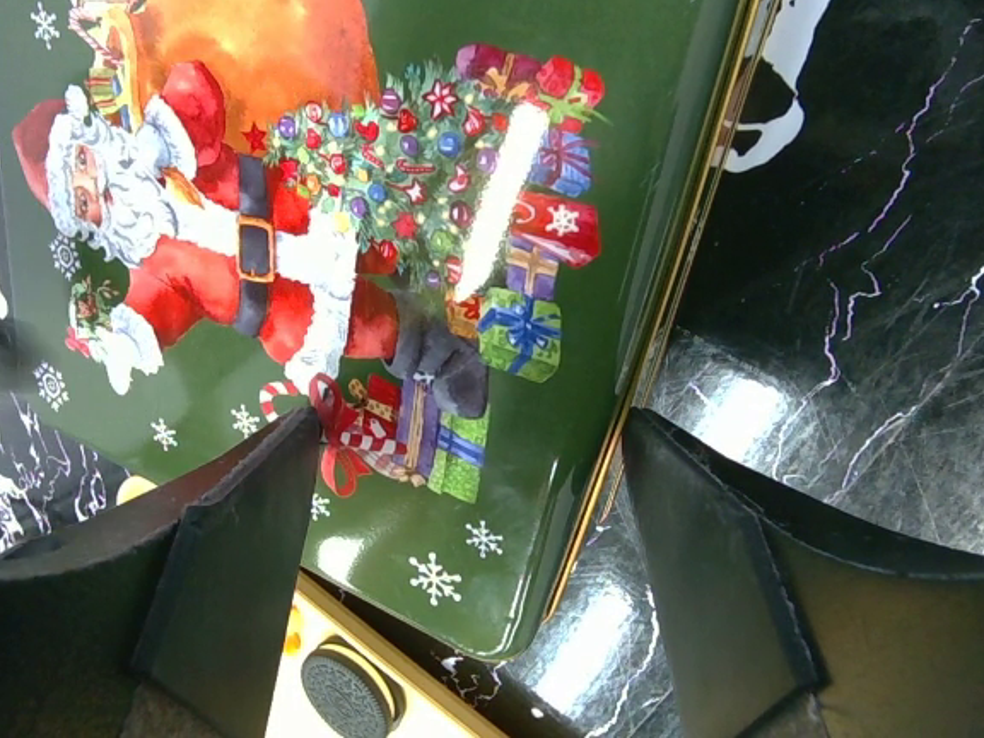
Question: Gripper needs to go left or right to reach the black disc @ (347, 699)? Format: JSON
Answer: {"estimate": "left"}

